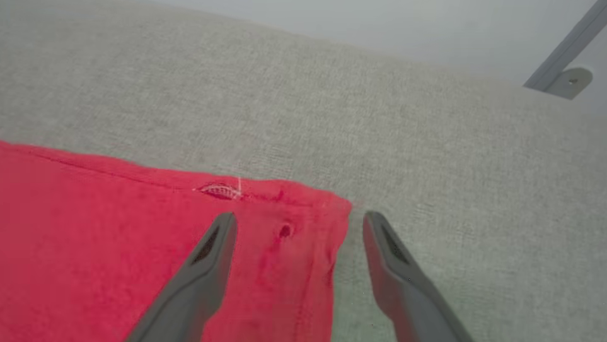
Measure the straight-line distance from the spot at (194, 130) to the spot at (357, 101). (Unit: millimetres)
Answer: The distance is about 117 mm.
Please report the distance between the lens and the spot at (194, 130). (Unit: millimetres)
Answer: I'd say 202 mm.
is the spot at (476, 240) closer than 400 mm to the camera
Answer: Yes
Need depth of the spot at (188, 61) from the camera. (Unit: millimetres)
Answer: It's about 236 mm away.
